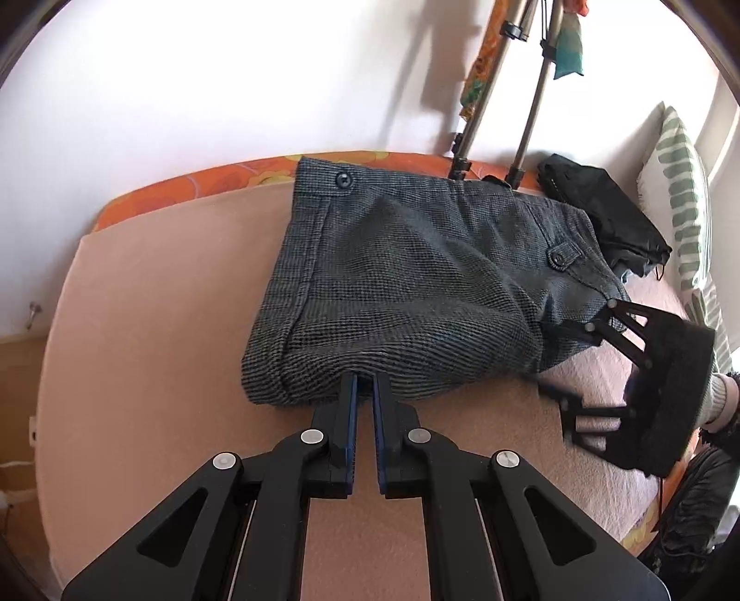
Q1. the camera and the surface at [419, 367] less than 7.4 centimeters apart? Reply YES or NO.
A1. NO.

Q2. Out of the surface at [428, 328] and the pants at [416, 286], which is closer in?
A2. It looks like the surface at [428, 328] is nearer.

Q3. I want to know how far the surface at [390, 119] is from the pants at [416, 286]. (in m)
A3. Close to 0.257 meters.

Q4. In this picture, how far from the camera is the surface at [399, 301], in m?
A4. I'd say 0.192 meters.

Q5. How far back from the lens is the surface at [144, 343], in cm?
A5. I'd estimate 16.5 centimeters.

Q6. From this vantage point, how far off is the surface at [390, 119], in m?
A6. Approximately 0.312 meters.

